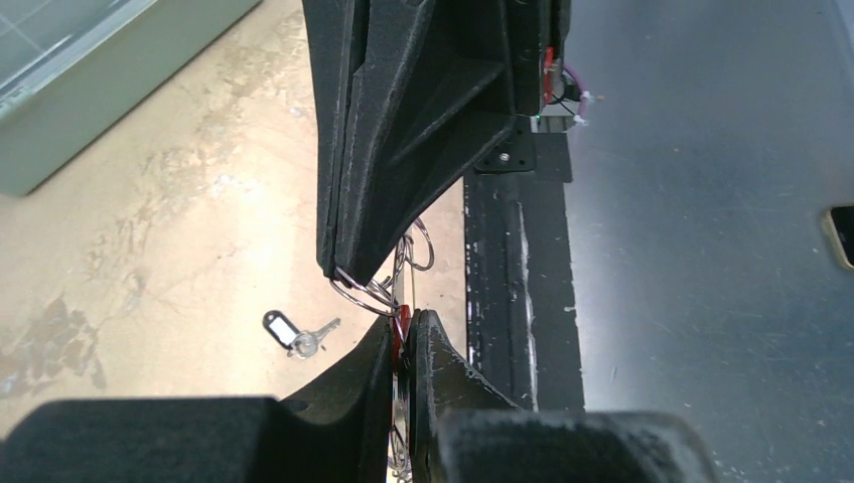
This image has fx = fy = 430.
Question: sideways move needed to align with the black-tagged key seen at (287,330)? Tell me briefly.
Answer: Close to 14.2 centimetres to the left.

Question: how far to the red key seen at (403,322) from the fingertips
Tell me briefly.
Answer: Around 1.3 centimetres, I'd say.

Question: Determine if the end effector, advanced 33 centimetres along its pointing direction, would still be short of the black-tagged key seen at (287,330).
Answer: No

